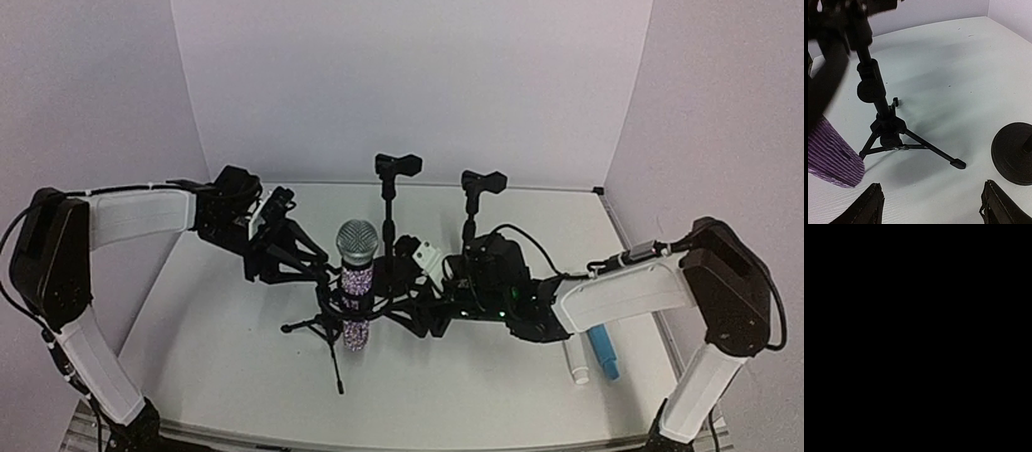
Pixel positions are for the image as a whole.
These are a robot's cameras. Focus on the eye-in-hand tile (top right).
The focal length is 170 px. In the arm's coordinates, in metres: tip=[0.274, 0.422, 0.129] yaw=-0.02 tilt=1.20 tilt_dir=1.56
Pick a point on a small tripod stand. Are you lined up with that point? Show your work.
Small tripod stand: pixel (888, 130)
Where the gripper would land if it went straight down: (934, 214)
Offset right in the picture ~ -0.052 m
Offset up in the picture ~ 0.087 m
Picture right, in the arm's axes = (cos(yaw), sin(yaw)) = (cos(-0.02), sin(-0.02)) = (1.000, -0.020)
Picture up, in the arm's axes = (-sin(yaw), cos(yaw)) = (0.020, 1.000)
Move = offset right * picture right + offset up * picture up = -0.052 * (1.000, -0.020) + 0.087 * (0.020, 1.000) = (-0.050, 0.088) m
Goal = tip + move = (0.274, 0.422) + (-0.050, 0.088) = (0.224, 0.510) m
Length of the move = sqrt((-0.050)**2 + 0.088**2) = 0.101 m
Lined up (within 0.02 m)? 0.101 >= 0.02, so no
